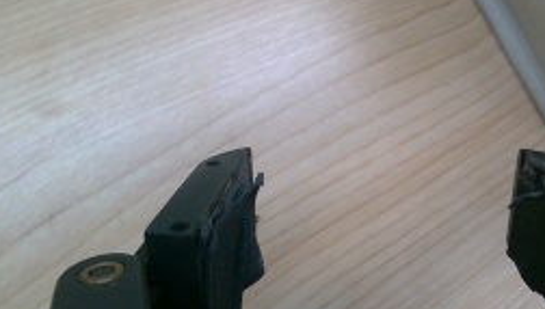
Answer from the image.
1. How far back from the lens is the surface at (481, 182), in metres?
0.163
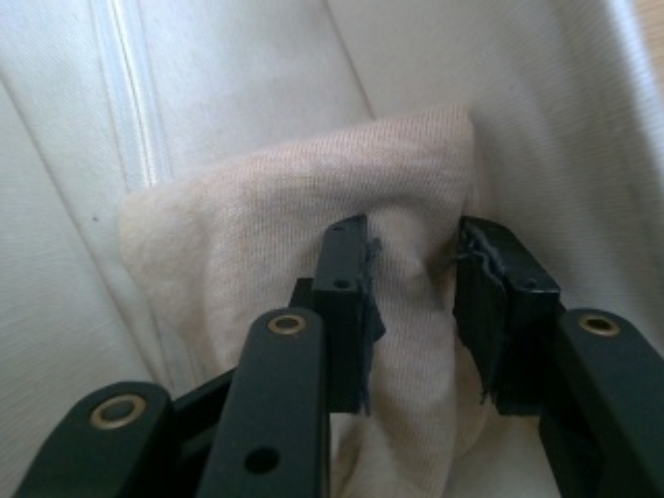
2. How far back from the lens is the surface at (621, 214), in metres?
0.068
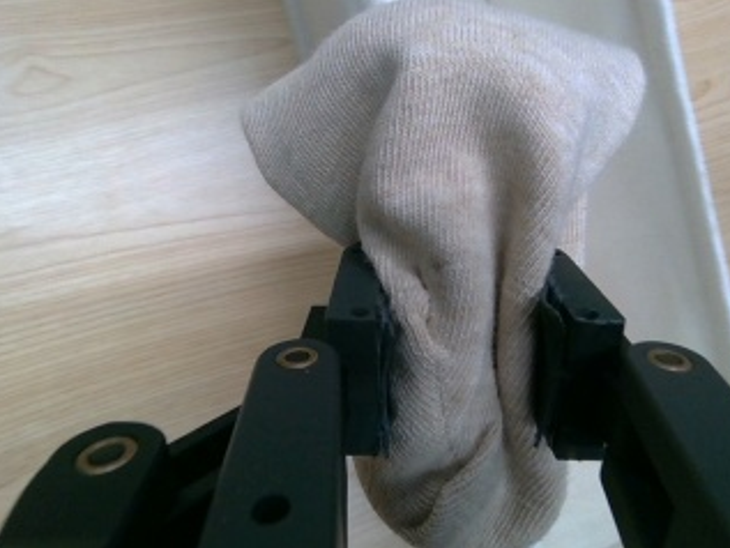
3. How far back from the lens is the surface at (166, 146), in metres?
0.218
